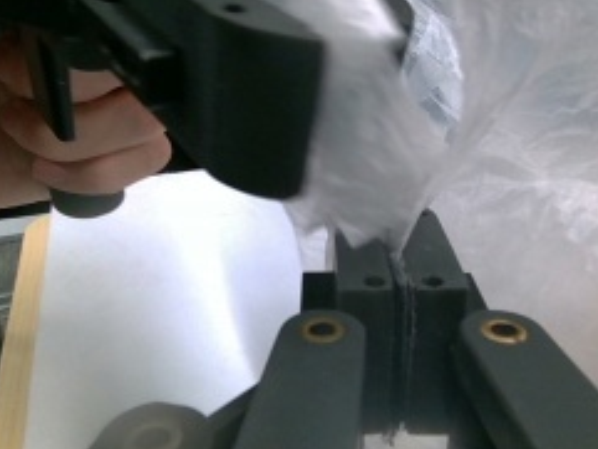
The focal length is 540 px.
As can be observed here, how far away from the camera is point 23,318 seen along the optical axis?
0.375m

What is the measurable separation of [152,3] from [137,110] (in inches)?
2.86

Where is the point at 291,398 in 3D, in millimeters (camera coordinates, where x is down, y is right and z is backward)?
(18, -1, -58)

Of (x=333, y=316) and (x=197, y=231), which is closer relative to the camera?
(x=333, y=316)

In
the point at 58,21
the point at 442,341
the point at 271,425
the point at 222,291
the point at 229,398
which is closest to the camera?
the point at 271,425

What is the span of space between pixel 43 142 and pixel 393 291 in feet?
0.388

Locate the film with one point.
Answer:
[390, 100]

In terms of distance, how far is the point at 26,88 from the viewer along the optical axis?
0.145 m

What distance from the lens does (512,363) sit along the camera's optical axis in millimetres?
62

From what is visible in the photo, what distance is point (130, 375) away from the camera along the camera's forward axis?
1.062ft

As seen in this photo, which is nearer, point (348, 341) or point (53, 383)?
point (348, 341)

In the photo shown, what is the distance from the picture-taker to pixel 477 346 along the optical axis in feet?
0.215

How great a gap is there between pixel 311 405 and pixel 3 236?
172.9cm

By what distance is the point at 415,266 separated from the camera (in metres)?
0.086

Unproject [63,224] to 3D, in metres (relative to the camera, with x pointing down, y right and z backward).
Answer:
(0.000, -0.191, -0.451)

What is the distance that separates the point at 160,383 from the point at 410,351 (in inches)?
10.52

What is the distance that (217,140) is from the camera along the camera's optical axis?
0.087m

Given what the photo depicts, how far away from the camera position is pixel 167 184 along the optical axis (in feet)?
1.626
